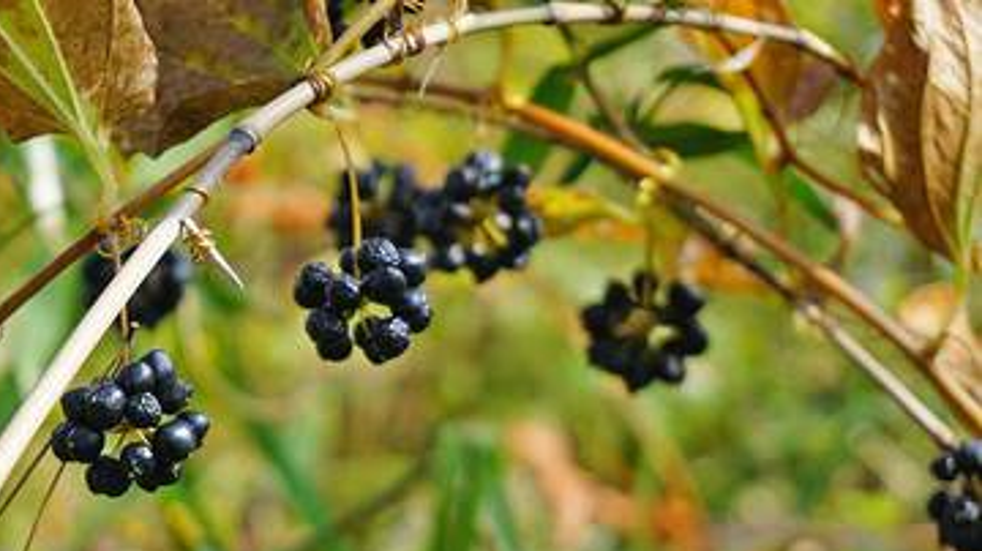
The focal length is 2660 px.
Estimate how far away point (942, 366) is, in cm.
59.5
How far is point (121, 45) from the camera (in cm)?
49.6
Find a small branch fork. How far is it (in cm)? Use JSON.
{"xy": [716, 233], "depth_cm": 61.8}
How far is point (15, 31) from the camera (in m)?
0.49
